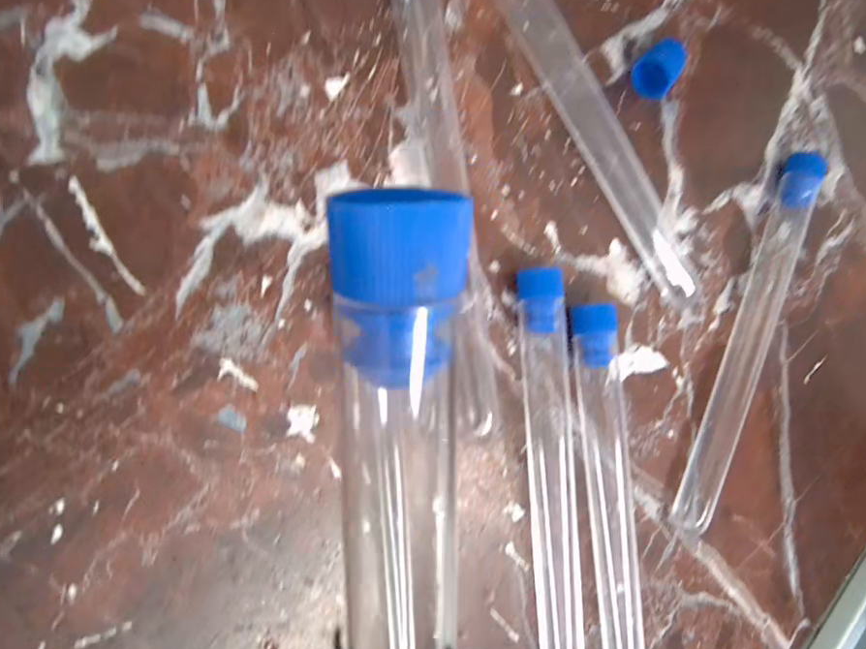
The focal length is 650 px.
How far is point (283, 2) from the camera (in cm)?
19.3
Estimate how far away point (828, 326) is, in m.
0.299
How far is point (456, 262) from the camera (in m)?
0.071
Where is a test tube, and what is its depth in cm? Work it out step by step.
Location: (801, 176)
Edges: (687, 532), (810, 152)
Apparent size = √((810 - 687)² + (532 - 152)²) = 399 px
Real size ≈ 15.8 cm
Depth = focal length · real size / apparent size = 650 · 15.8 / 399 = 25.7 cm
